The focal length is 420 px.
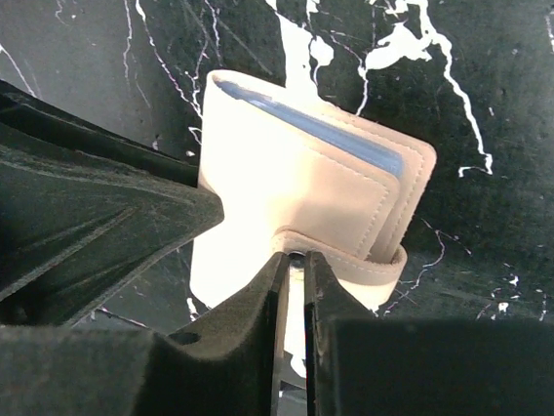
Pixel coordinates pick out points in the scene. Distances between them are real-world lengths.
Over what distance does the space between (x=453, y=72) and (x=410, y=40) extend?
0.015 meters

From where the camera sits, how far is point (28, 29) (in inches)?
7.14

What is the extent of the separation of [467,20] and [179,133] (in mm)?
113

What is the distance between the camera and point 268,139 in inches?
5.52

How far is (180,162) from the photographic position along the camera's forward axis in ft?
0.565

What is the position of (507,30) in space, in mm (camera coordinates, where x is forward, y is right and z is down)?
(104, 60, -46)

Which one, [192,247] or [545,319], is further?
[192,247]

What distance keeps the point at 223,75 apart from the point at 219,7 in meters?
0.021

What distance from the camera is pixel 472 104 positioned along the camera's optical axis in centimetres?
11.7

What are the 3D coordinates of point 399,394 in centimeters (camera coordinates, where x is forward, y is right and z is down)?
(3.0, 0.9, 1.3)

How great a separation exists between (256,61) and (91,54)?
0.243 feet

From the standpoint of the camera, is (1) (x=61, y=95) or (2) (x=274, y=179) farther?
(1) (x=61, y=95)

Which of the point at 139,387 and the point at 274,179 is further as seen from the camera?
the point at 274,179

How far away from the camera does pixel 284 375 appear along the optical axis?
238mm

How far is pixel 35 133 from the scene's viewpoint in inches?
5.35

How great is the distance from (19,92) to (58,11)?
1.89 inches

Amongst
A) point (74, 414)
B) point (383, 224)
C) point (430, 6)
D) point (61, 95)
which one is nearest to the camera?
point (74, 414)

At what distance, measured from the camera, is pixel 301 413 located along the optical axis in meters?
0.259

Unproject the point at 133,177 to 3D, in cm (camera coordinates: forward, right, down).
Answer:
(13.6, -4.4, -1.0)

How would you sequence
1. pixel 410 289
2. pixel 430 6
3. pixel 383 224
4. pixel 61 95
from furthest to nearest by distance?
pixel 61 95, pixel 410 289, pixel 383 224, pixel 430 6

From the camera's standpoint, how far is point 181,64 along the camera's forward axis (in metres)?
0.156

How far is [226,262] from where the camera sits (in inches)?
7.06
